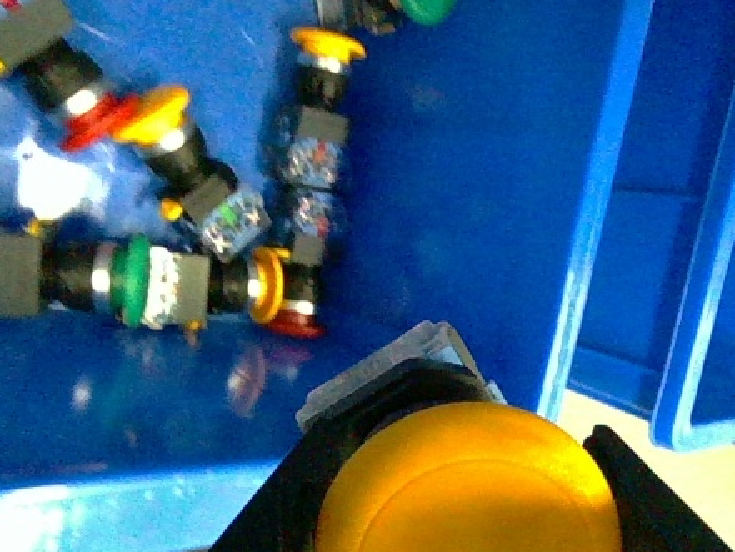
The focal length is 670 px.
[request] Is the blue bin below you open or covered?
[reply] Open
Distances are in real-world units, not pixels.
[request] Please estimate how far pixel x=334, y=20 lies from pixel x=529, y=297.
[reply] 181 mm.
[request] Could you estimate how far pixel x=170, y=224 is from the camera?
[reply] 314 mm.
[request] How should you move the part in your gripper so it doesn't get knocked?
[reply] Keep a steady grip and lift it clear of the bin walls before moving sideways.
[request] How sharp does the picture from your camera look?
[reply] Somewhat blurry and grainy
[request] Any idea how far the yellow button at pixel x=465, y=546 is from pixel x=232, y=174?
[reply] 267 mm.
